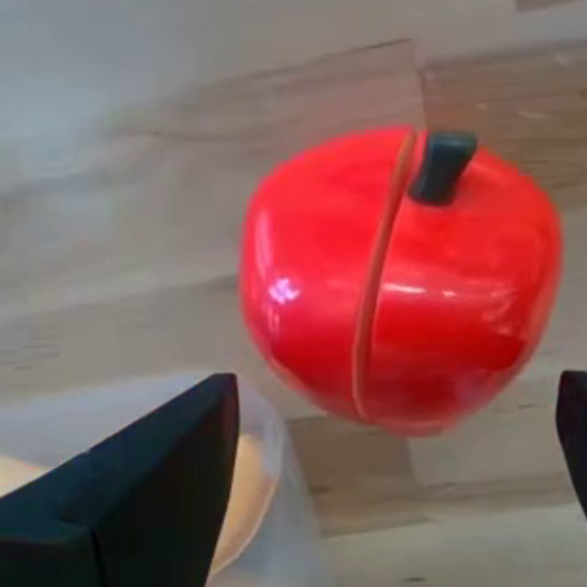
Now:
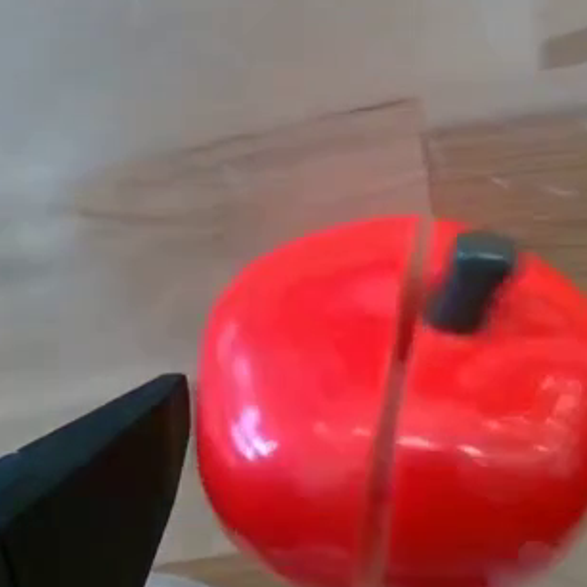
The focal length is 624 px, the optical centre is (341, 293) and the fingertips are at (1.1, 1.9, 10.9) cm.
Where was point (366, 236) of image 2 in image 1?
[369, 140]
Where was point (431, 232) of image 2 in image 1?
[419, 136]
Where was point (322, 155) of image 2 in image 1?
[338, 85]
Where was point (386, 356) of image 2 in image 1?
[378, 226]
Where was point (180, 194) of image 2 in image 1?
[226, 116]
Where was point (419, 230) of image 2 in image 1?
[411, 136]
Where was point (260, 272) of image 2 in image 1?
[289, 169]
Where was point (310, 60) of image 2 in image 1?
[329, 6]
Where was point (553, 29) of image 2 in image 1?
out of view
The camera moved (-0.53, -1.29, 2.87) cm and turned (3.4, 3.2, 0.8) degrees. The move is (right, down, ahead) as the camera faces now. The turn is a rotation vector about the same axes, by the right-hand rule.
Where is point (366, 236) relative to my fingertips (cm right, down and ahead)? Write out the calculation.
Match in image 1: (369, 140)
Lens distortion: small
With the camera's turn undone = (369, 140) rotated by (-3.4, -3.2, -0.8) degrees = (332, 179)
Shift in y = 179 - 236 = -57 px
Pixels from centre = 179 - 293 = -114 px
Depth = (focal length * move down - pixels from centre * move ahead) / shift = (624 * (-1.29) - (-114) * 2.87) / (-57) = (-804.96 - (-327.18)) / (-57) = -477.78 / (-57) = 8.4 cm
Right of the camera = (x - centre x) * depth / focal length = (366 - 341) * 8.4 / 624 = 0.3 cm
Down from the camera = (y - centre y) * depth / focal length = (236 - 293) * 8.4 / 624 = -0.8 cm
From the fingertips = (right, down, depth) - fingertips = (0.3, -0.8, 8.4) - (1.1, 1.9, 10.9) = (-0.8, -2.7, -2.5) cm
If I closed now, would that point be between the fingertips? no
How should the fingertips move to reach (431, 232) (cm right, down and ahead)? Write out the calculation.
Match in image 1: (419, 136)
Lens distortion: small
With the camera's turn undone = (419, 136) rotated by (-3.4, -3.2, -0.8) degrees = (381, 175)
Shift in y = 175 - 232 = -57 px
Pixels from centre = 175 - 293 = -118 px
Depth = (focal length * move down - pixels from centre * move ahead) / shift = (624 * (-1.29) - (-118) * 2.87) / (-57) = (-804.96 - (-338.66)) / (-57) = -466.3 / (-57) = 8.2 cm
Right of the camera = (x - centre x) * depth / focal length = (431 - 341) * 8.2 / 624 = 1.2 cm
Down from the camera = (y - centre y) * depth / focal length = (232 - 293) * 8.2 / 624 = -0.8 cm
From the fingertips = (right, down, depth) - fingertips = (1.2, -0.8, 8.2) - (1.1, 1.9, 10.9) = (0.1, -2.7, -2.7) cm
If I closed now, would that point be between the fingertips? no
